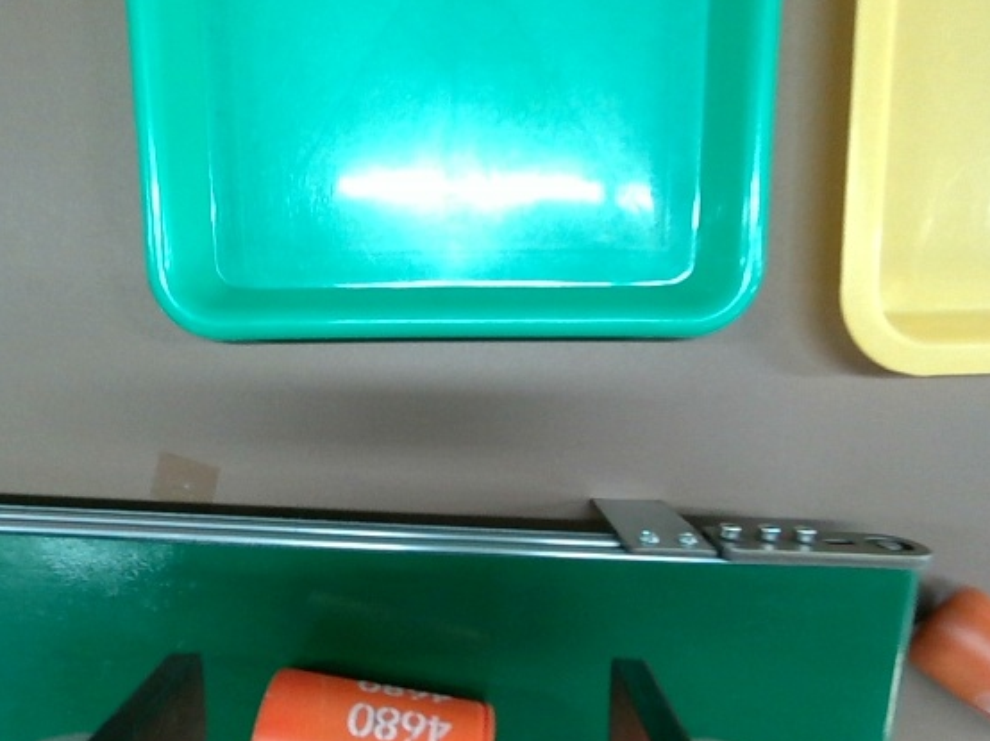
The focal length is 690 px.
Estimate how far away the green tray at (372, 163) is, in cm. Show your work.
Physical size ≈ 25.2 cm
Edge pixels: (142, 166), (767, 166)
Size in the image = 767 - 142 = 625 px
Distance from the camera = focal length · physical size / size in the image = 690 · 25.2 / 625 = 27.8 cm
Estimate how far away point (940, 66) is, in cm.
28.6
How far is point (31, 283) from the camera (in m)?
0.312
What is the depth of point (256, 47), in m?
0.292
